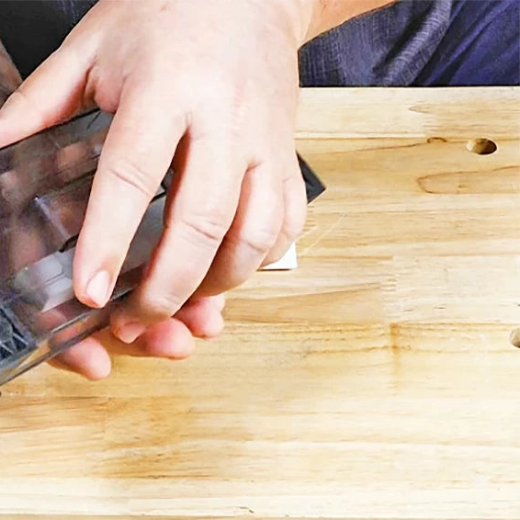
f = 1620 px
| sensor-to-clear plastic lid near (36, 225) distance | 25.8 inches |
